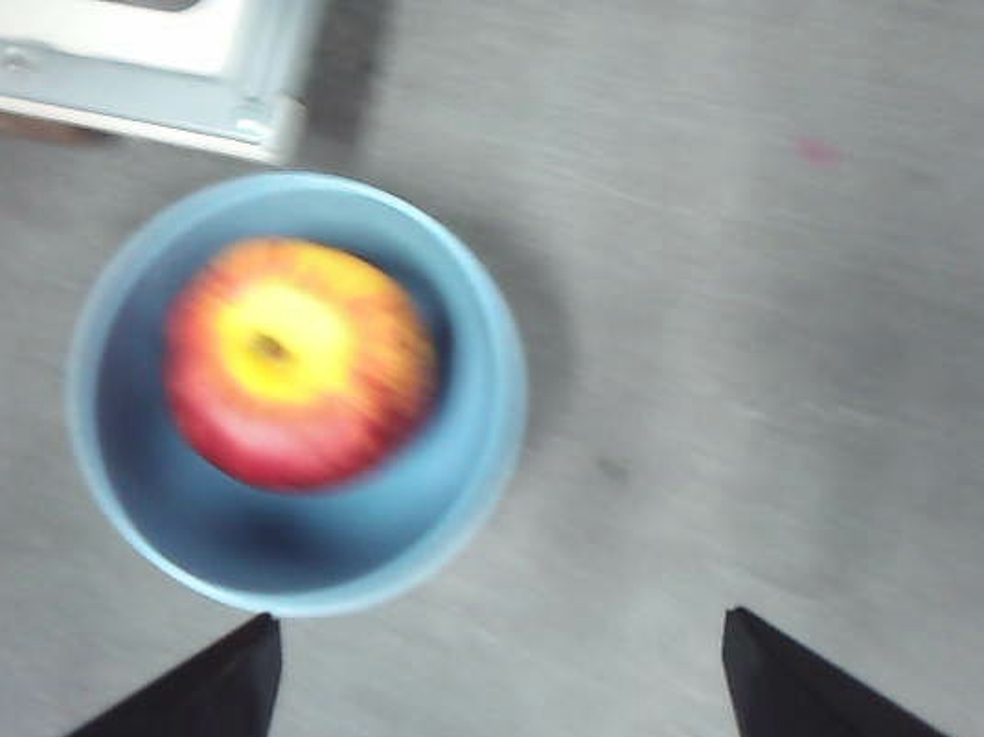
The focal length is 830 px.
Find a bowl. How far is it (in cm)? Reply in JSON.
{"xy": [341, 550], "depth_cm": 24.7}
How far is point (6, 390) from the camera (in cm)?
28.5
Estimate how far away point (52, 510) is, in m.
0.279
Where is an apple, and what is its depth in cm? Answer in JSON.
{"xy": [298, 368], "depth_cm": 21.7}
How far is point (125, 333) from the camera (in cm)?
23.7
